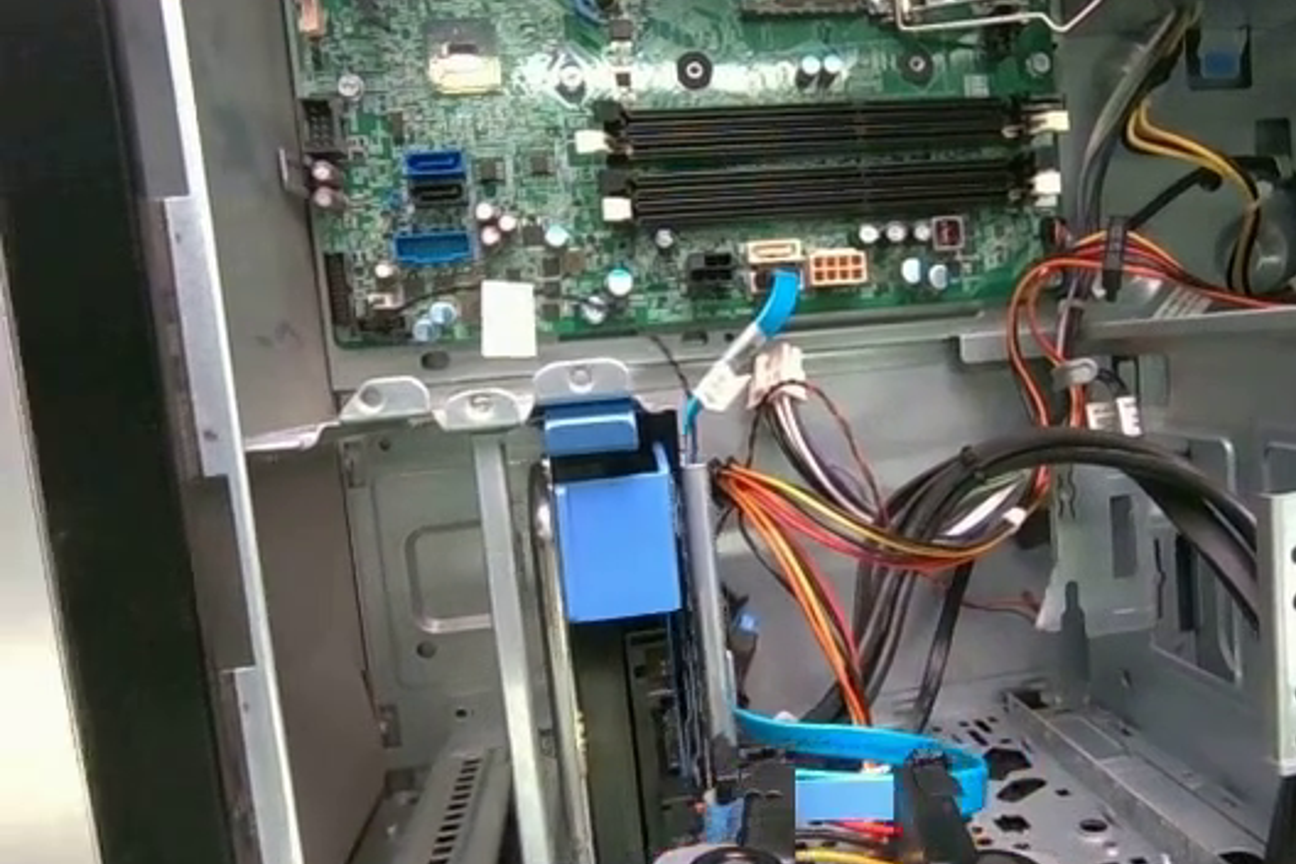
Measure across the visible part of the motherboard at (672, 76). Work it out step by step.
True span ~ 24.5 cm
Edge pixels: (300, 99), (1052, 54)
Apparent span = sqrt((1052 - 300)**2 + (99 - 54)**2) = 753 px
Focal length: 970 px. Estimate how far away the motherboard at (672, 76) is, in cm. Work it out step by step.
Distance = focal length * true span / apparent span = 970 * 24.5 / 753 = 31.6 cm
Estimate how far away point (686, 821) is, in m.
0.192
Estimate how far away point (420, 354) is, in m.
0.313
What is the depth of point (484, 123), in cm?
30.5
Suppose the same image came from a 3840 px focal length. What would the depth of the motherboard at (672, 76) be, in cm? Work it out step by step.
Distance = focal length * true span / apparent span = 3840 * 24.5 / 753 = 124.9 cm
